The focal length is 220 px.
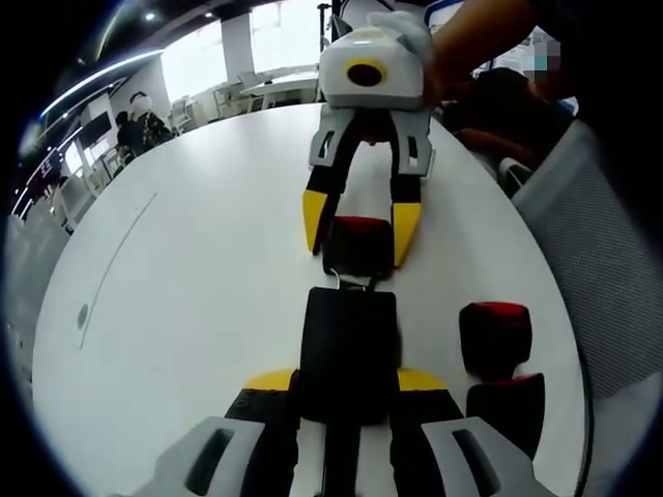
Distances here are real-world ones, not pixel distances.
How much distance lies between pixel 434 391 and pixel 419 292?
8.9 centimetres

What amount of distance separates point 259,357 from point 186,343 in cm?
6.6

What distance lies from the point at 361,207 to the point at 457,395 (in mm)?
184

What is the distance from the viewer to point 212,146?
36.6 centimetres

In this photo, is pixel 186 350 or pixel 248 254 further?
pixel 248 254

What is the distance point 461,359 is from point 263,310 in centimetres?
14.6

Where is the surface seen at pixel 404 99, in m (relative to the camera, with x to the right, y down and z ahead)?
(0.049, -0.124, 0.126)

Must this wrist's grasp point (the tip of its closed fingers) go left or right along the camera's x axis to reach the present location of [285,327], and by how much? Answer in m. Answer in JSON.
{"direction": "left", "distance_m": 0.041}

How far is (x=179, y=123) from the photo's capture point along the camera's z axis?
2389 mm

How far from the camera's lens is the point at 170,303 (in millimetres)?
152

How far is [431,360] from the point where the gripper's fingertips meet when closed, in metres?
0.058

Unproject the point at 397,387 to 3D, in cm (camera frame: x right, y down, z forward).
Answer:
(2.6, 5.6, 8.6)

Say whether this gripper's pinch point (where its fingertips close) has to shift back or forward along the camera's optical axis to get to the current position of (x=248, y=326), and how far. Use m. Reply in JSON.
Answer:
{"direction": "forward", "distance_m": 0.027}

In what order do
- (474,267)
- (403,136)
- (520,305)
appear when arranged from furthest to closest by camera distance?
(474,267), (403,136), (520,305)

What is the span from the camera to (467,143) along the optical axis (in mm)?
690

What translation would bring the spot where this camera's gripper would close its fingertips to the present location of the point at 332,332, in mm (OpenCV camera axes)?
(-7, -24, -11)

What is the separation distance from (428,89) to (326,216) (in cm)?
14.6

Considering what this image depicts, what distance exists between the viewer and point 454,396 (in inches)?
4.33

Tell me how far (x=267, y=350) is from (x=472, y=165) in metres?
0.374

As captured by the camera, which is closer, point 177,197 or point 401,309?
point 401,309

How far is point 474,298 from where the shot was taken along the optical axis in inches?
5.95

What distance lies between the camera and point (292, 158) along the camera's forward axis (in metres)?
0.283

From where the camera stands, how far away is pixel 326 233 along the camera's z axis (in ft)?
0.586

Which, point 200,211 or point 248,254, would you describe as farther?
point 200,211

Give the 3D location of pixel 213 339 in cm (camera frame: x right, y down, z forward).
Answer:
(-9.3, 5.6, 13.6)

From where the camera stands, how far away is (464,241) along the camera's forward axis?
18.6 cm

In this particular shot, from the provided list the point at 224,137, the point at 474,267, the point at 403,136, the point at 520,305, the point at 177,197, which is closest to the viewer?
the point at 520,305
